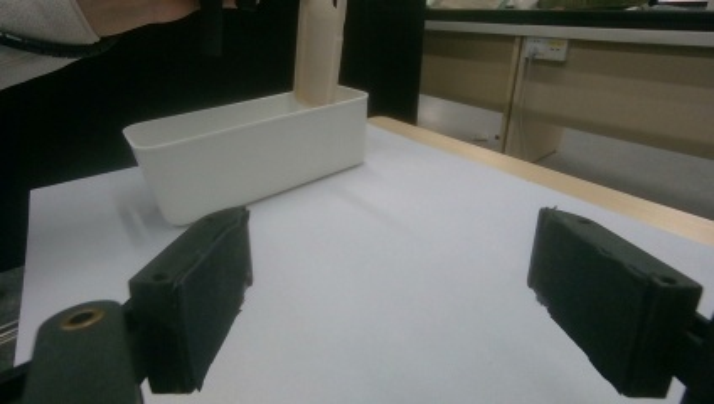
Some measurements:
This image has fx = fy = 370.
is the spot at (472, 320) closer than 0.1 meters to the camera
no
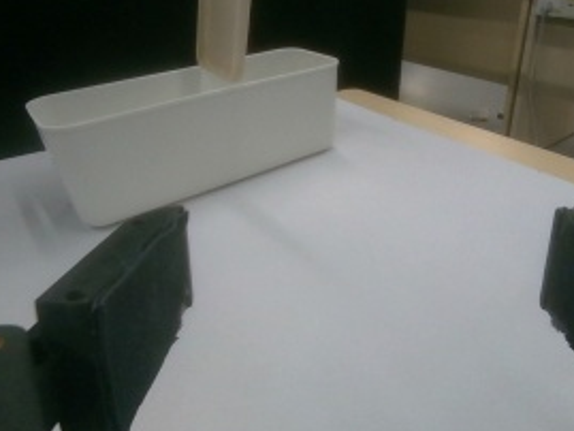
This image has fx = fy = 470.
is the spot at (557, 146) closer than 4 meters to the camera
yes
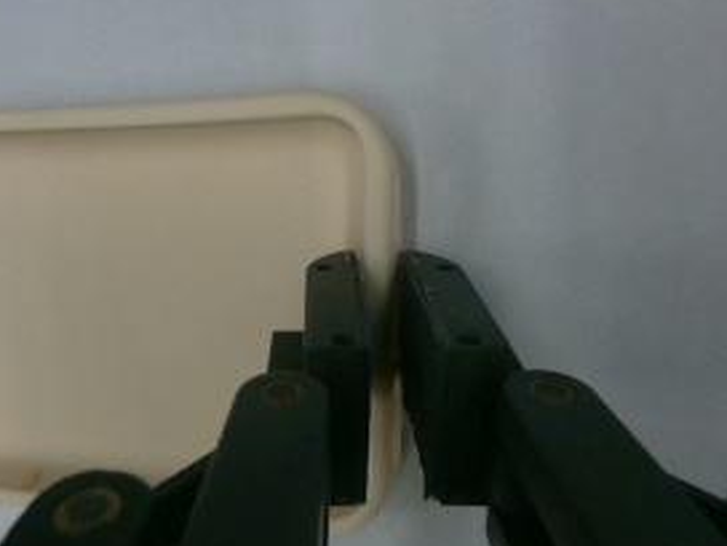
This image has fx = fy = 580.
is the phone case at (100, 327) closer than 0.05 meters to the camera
no
